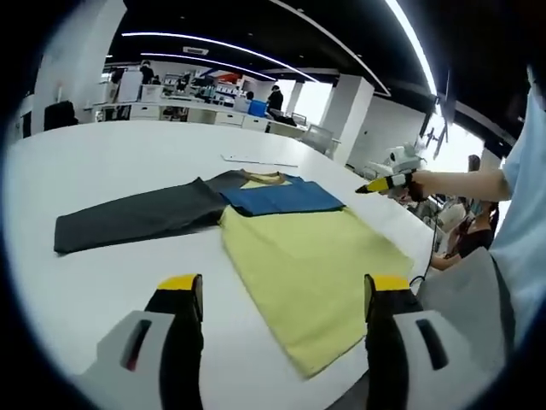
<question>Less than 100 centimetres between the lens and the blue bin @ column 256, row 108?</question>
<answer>no</answer>
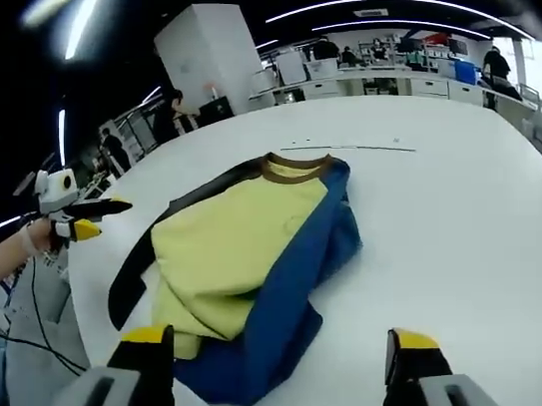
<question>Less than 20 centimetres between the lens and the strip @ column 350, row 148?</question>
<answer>no</answer>
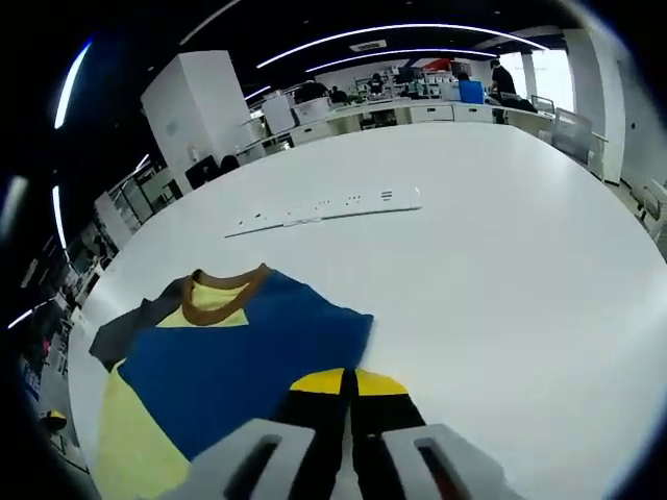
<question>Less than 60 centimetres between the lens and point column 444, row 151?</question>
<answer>yes</answer>
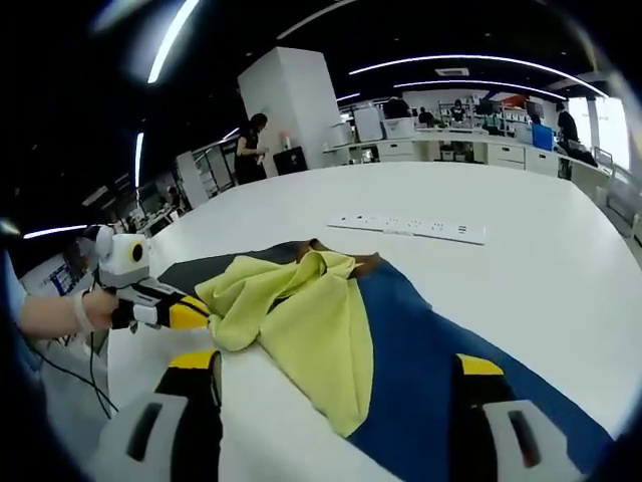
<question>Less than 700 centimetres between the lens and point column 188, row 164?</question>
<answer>yes</answer>
